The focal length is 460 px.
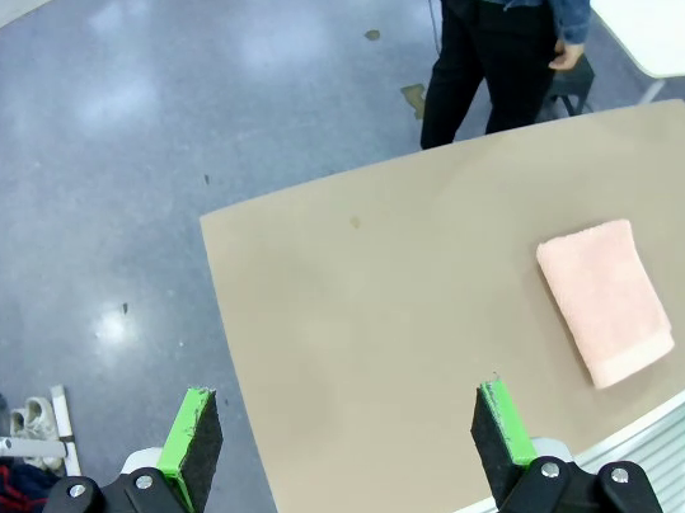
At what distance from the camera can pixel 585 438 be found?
637 millimetres

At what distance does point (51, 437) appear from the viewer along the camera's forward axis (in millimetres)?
1366

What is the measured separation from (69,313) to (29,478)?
683mm

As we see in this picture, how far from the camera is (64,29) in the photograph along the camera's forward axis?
232.6 centimetres

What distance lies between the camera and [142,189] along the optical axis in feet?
6.029

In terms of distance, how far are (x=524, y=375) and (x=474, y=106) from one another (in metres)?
1.658

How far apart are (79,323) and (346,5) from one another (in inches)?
80.76

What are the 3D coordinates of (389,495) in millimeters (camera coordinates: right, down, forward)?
(69, 354, 617)

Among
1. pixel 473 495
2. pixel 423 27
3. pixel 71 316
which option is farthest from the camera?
pixel 423 27

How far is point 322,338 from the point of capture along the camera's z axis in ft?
2.325

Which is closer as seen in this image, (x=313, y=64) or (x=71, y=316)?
(x=71, y=316)

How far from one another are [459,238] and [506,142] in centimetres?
24.0

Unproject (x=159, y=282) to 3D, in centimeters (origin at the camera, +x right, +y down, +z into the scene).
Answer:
(-70.3, 9.7, 167.8)

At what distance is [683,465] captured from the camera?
2.374 ft

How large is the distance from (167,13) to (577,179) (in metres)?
2.451

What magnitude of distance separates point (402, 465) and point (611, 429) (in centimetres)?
36.1

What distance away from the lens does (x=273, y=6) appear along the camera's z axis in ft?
7.451

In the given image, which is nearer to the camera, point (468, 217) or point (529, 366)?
point (529, 366)

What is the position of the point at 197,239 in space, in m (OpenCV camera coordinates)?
(-0.566, -0.069, 1.744)

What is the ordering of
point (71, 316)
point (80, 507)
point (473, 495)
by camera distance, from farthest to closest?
1. point (71, 316)
2. point (473, 495)
3. point (80, 507)

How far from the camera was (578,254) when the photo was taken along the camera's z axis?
69.0 cm

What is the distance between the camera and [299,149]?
1897 mm

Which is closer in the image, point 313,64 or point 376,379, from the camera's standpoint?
point 376,379
